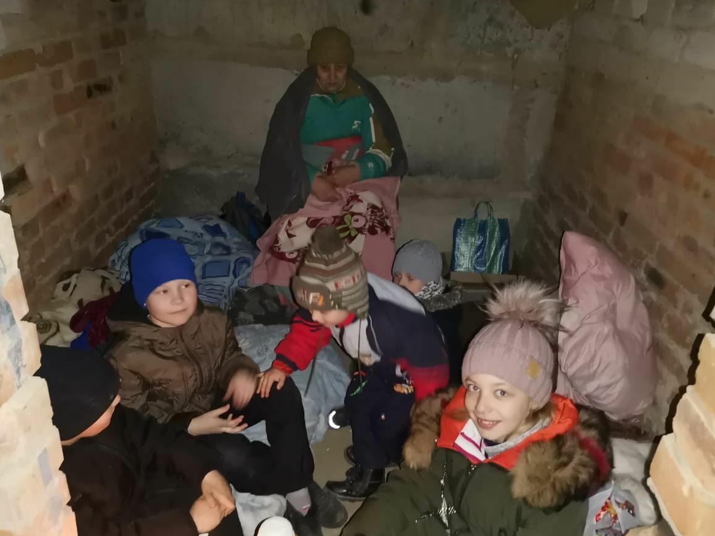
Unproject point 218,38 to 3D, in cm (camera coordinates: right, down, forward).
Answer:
(-84, -138, 355)

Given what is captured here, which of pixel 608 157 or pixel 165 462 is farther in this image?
pixel 608 157

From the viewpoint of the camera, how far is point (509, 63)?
139 inches

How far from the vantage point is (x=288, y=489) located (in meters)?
1.99

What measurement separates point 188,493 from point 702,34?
88.0 inches

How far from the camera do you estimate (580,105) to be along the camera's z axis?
3.20 meters

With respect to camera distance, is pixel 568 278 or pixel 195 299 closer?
pixel 195 299

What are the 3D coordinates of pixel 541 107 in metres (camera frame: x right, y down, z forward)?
(1.11, -0.98, 3.60)

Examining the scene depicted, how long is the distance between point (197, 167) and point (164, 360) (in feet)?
7.14

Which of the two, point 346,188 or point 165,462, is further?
point 346,188

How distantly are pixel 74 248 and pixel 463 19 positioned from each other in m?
2.46

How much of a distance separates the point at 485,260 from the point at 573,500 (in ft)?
7.69

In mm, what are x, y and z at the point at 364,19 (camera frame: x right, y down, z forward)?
(42, -1449, 3453)

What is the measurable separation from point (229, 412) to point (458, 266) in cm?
206

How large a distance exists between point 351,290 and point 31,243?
1.45 metres

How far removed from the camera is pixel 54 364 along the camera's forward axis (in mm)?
1367

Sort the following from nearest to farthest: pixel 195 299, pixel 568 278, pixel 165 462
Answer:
pixel 165 462
pixel 195 299
pixel 568 278

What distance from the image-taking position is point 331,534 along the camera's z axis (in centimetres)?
205

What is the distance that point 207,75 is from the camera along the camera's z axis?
11.9 ft

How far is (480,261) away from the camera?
371 cm

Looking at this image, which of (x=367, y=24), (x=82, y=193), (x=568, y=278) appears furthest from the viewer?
(x=367, y=24)

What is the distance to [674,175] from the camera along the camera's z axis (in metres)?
2.19

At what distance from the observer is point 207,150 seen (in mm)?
3861
